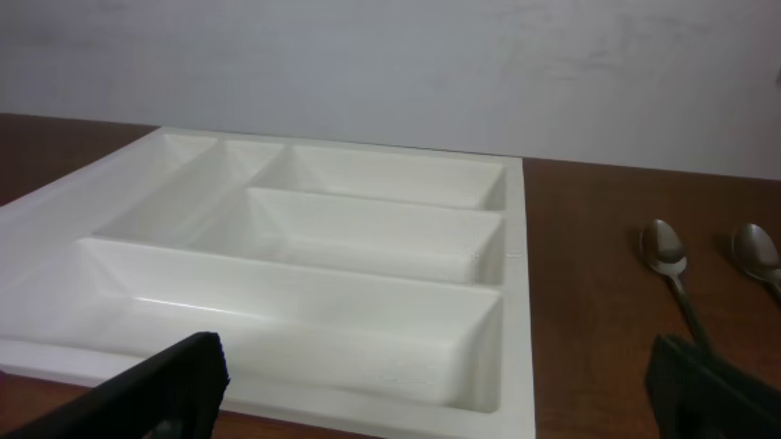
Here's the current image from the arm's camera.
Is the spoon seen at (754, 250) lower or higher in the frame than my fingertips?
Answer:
The spoon seen at (754, 250) is higher in the frame.
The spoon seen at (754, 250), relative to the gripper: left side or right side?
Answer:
Right, no doubt.
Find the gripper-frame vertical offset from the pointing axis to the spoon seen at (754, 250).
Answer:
It's 14.7 cm down in the gripper's frame.
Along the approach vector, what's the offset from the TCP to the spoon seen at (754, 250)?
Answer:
It's 27.8 cm.
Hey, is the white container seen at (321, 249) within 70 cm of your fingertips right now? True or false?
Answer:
true
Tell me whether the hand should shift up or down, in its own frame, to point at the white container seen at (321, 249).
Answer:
Move the gripper down.
